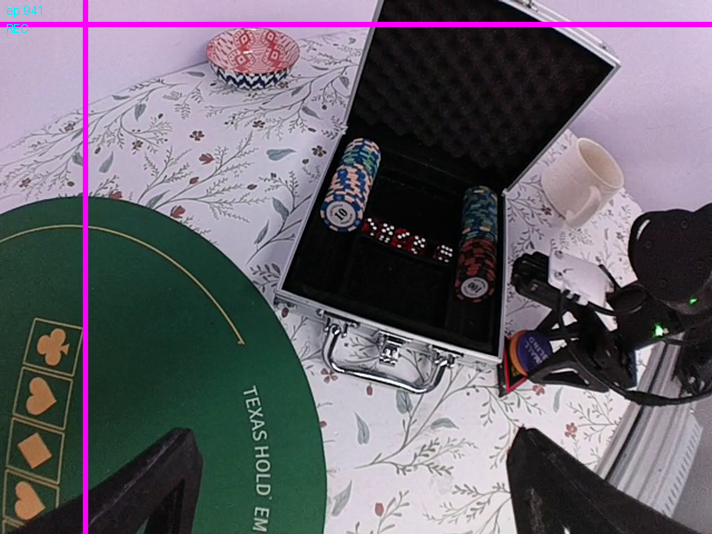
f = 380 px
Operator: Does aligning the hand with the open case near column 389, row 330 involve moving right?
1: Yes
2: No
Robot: 1
